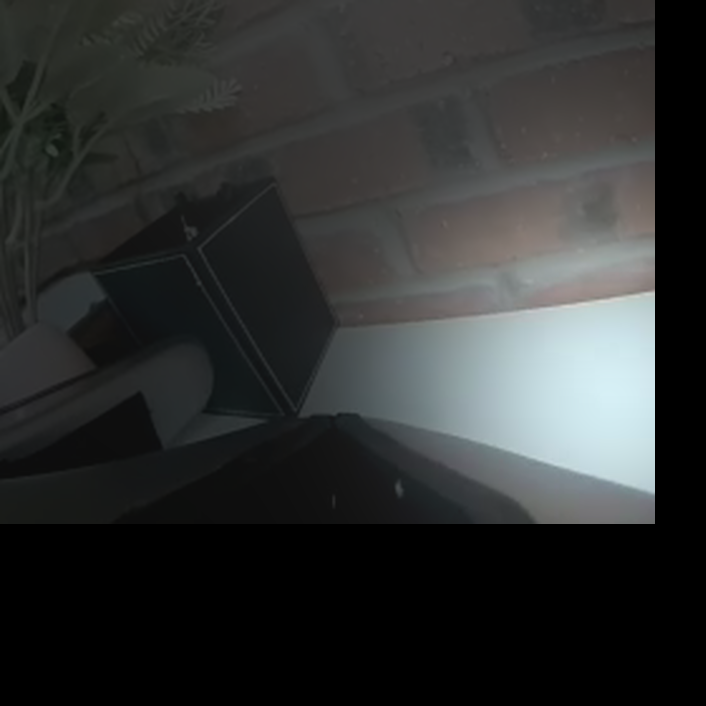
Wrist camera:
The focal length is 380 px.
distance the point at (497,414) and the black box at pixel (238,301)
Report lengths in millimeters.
138 mm.
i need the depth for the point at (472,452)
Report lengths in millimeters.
86 mm.
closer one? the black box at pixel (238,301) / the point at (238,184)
The black box at pixel (238,301).
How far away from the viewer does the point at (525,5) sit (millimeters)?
143 mm.
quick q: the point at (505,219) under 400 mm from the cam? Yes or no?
Yes.
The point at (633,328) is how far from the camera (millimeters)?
171 mm.
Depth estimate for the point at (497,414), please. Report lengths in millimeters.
169 mm.
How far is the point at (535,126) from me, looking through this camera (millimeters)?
173 mm.
